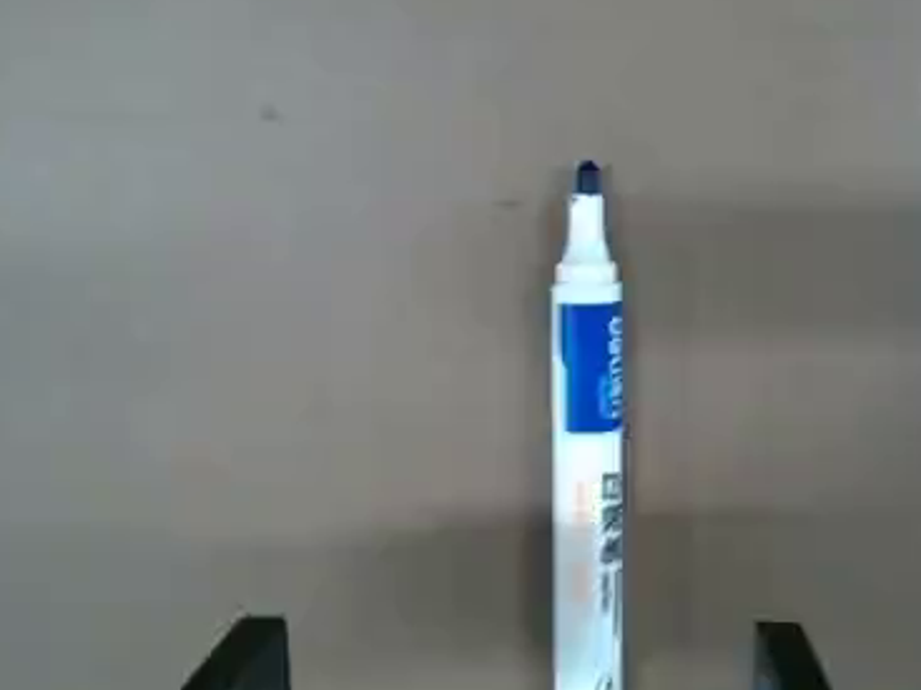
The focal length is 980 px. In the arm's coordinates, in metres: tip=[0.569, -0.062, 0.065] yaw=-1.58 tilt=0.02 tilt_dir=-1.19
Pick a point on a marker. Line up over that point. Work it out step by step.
Marker: at (585, 297)
Going straight down, the gripper lands at: (538, 520)
Offset right in the picture: about 0.011 m
Offset up in the picture: about 0.052 m
Picture right, in the arm's axes = (cos(yaw), sin(yaw)) = (cos(-1.58), sin(-1.58)) = (-0.009, -1.000)
Picture up, in the arm's axes = (-sin(yaw), cos(yaw)) = (1.000, -0.009)
Move = offset right * picture right + offset up * picture up = 0.011 * (-0.009, -1.000) + 0.052 * (1.000, -0.009) = (0.052, -0.011) m
Goal = tip + move = (0.569, -0.062) + (0.052, -0.011) = (0.621, -0.073) m
Distance to move = sqrt(0.052^2 + (-0.011)^2) = 0.053 m
Lined up already (within 0.02 m)? 0.053 >= 0.02, so no
